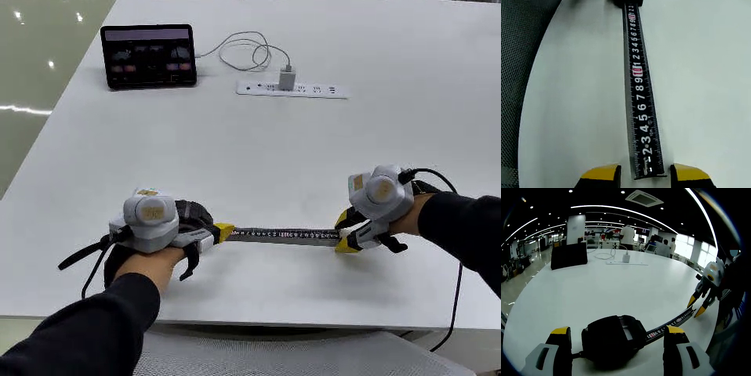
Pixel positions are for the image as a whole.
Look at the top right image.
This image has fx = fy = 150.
Q: Quick one: depth of pixel (731, 24)?
[A] 333mm [B] 194mm [C] 572mm
A: [B] 194mm
Q: is the blade seen at (640, 75) nearer to camera compared to pixel (651, 186)
[A] No [B] Yes
A: [A] No
Q: Straight-line distance, the blade seen at (640, 75) to pixel (731, 24)?
[A] 191mm [B] 422mm [C] 284mm
A: [A] 191mm
